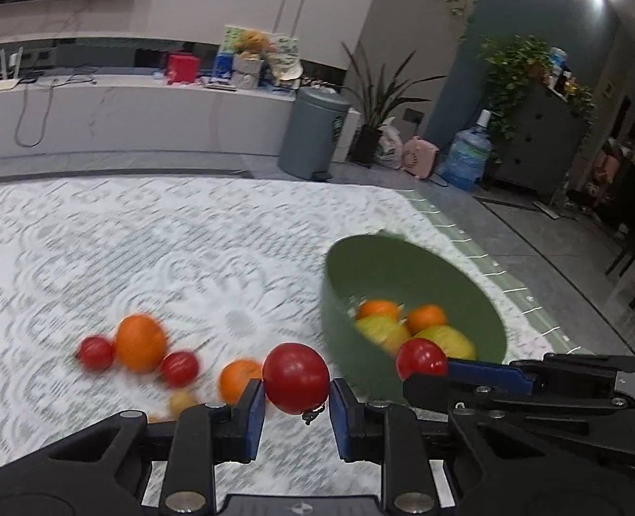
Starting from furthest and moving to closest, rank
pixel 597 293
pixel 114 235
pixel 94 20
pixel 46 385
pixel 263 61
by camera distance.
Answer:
pixel 597 293
pixel 263 61
pixel 94 20
pixel 114 235
pixel 46 385

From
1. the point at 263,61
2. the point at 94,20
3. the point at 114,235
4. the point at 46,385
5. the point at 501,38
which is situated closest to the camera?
the point at 46,385

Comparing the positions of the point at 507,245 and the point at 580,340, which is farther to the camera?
the point at 507,245

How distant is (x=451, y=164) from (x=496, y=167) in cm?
46.5

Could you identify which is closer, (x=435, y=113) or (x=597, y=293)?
(x=597, y=293)

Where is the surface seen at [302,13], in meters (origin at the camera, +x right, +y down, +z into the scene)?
(-0.066, -1.295, 1.768)

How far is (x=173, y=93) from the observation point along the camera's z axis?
1.522 meters

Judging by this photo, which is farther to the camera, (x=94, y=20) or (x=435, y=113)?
(x=435, y=113)

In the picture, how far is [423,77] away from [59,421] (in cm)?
258.2

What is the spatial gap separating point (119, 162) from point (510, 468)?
172.2cm

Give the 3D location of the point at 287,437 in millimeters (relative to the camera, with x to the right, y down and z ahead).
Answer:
(-23, 142, 286)

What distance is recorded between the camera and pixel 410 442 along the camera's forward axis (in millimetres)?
81

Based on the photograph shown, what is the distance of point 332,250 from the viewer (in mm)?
383

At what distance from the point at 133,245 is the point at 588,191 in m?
5.348

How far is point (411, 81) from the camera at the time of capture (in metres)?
2.159

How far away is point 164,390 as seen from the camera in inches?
11.25

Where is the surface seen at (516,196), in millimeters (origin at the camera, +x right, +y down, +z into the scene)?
(1765, -577, 3121)

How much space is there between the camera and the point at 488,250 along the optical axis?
1.867m

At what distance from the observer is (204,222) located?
19.96 inches

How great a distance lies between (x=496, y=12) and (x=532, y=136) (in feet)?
3.382

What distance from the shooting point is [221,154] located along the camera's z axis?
1.798 m

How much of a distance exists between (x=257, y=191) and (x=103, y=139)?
1267 mm

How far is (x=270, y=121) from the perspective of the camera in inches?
71.66
